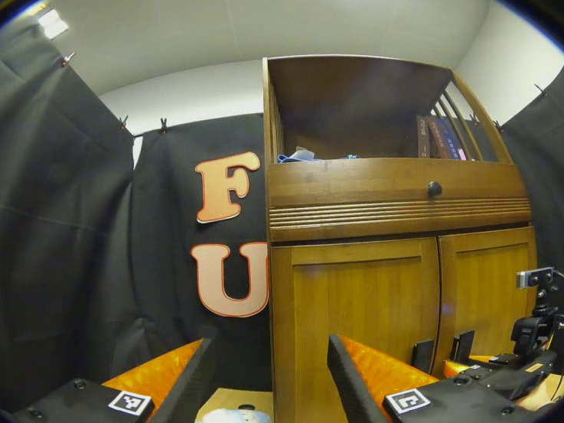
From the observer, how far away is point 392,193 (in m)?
0.37

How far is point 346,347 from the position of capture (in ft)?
0.40

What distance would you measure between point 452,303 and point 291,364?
28.3 cm

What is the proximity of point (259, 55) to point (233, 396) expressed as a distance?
2616 millimetres

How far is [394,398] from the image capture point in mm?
59

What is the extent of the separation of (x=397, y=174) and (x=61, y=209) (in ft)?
2.98

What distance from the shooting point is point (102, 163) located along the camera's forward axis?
0.80m

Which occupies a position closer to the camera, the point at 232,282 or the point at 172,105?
the point at 232,282

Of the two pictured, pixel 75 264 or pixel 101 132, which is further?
pixel 101 132

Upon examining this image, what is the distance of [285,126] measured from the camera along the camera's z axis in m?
0.85

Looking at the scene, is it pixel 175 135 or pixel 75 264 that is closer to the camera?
pixel 75 264

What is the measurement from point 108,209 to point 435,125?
1.21 metres

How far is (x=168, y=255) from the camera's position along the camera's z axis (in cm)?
88.6

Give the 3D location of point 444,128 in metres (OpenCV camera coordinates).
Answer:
(0.510, -0.307, 0.605)

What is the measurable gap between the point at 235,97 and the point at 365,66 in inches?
46.74

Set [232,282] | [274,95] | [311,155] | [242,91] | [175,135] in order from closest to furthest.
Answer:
[311,155] < [274,95] < [232,282] < [175,135] < [242,91]

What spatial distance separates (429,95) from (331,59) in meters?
0.38

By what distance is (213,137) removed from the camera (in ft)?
3.48

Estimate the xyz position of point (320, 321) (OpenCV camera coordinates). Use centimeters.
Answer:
(5.9, 18.4, 32.6)

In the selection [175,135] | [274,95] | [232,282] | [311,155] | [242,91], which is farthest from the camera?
[242,91]

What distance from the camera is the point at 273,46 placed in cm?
165.1

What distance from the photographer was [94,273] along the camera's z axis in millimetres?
640

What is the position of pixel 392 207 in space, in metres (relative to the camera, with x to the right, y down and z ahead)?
(0.175, -0.009, 0.361)
